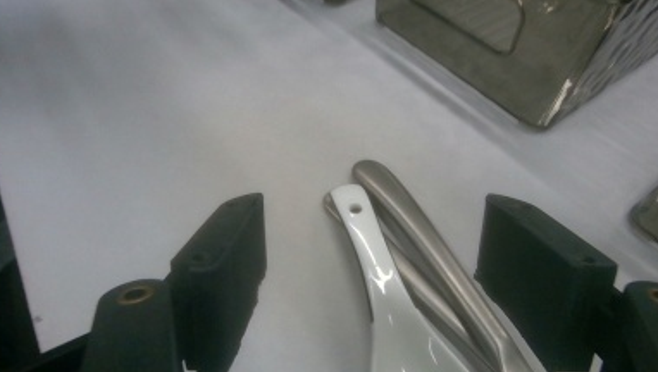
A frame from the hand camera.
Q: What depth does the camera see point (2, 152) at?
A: Maybe 8.8 inches.
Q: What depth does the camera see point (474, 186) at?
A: Maybe 7.5 inches.
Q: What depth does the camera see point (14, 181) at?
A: Maybe 8.3 inches.
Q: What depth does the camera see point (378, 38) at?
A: Maybe 10.5 inches.
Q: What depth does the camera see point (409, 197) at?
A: Maybe 7.3 inches.
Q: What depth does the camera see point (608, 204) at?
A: Maybe 7.1 inches.
